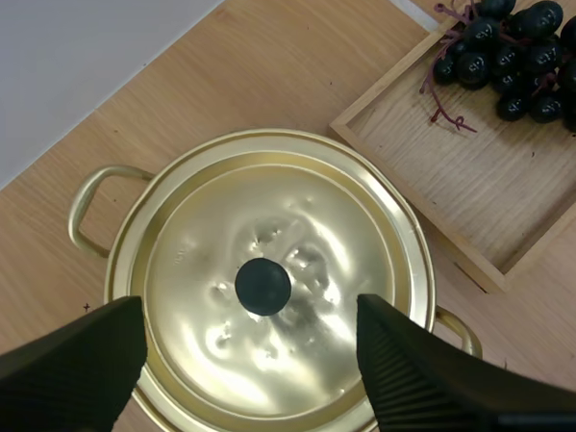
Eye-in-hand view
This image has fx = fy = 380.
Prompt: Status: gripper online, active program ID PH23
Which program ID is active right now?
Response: PH23

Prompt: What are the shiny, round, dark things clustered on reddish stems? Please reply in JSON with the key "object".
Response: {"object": "grapes"}

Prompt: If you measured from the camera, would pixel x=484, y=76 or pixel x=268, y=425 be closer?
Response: pixel x=268, y=425

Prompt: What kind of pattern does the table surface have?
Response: Wood grain

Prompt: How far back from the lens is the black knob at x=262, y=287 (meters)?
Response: 0.168 metres

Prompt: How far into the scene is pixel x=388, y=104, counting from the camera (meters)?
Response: 0.279 metres

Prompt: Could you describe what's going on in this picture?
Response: A gold-coloured pot with its lid on sits on a wooden surface, seen from above, with two dark gripper fingers reaching in from the bottom edge. At the upper right, a bunch of dark grapes lies in a shallow wooden tray.

